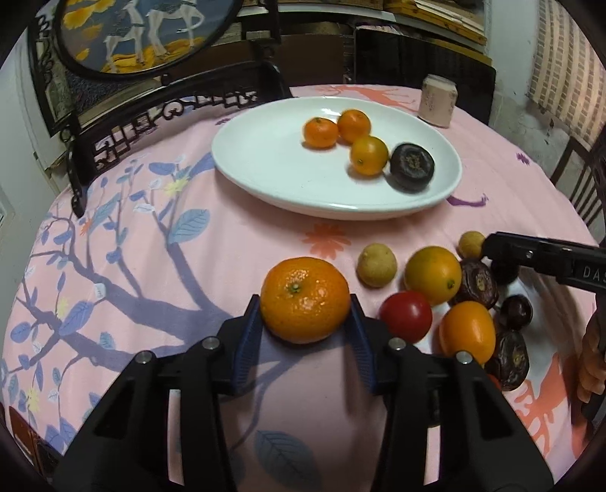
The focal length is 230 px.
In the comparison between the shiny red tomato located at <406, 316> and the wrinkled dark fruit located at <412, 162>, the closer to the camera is the shiny red tomato.
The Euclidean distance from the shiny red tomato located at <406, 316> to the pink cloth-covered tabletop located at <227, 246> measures 124 mm.
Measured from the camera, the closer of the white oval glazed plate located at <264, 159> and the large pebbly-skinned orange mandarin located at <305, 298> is the large pebbly-skinned orange mandarin.
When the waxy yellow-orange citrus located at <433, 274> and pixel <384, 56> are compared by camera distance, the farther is pixel <384, 56>.
